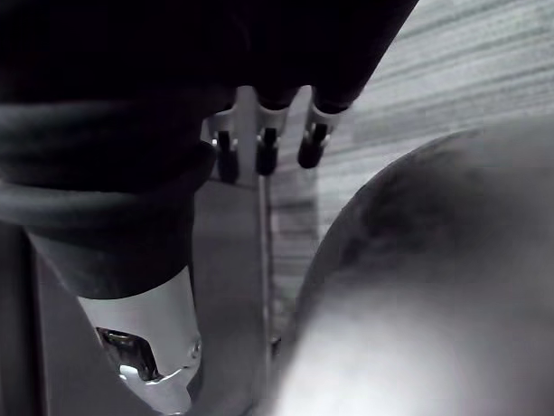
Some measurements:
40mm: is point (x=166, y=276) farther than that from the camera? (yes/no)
yes
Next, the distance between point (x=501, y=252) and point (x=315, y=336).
49mm
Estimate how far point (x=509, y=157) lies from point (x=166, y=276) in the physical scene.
104mm
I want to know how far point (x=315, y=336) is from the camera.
68mm
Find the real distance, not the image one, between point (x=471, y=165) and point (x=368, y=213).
33mm
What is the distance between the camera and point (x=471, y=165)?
85mm
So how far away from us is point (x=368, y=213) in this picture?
89mm
